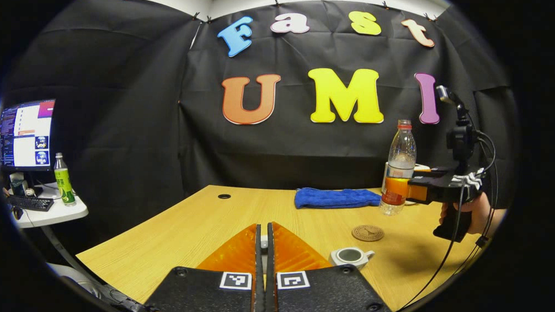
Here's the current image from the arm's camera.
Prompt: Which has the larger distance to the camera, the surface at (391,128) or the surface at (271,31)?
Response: Farther: the surface at (271,31)

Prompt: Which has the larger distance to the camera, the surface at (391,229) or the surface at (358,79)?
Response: Farther: the surface at (358,79)

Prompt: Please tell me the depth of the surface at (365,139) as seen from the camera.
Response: Roughly 70.8 centimetres from the viewpoint.

